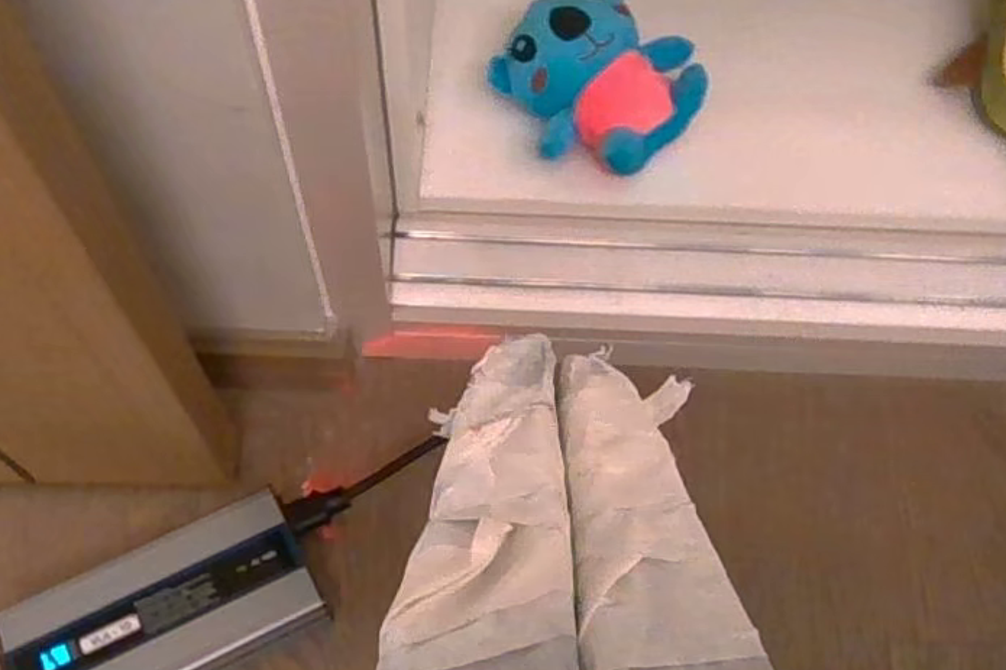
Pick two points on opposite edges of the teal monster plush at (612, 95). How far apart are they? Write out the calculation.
Real span ≈ 15.6 cm
Edge pixels: (520, 22), (669, 141)
Span in pixels = √((669 − 520)² + (141 − 22)²) = 191 px
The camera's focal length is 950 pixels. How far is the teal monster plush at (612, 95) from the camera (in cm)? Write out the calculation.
Depth = focal length × real span / span in pixels = 950 × 15.6 / 191 = 77.6 cm
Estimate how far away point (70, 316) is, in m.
0.505
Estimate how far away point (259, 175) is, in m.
0.577
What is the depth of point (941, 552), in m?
0.734
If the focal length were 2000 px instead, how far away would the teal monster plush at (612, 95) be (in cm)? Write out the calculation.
Depth = focal length × real span / span in pixels = 2000 × 15.6 / 191 = 163.4 cm
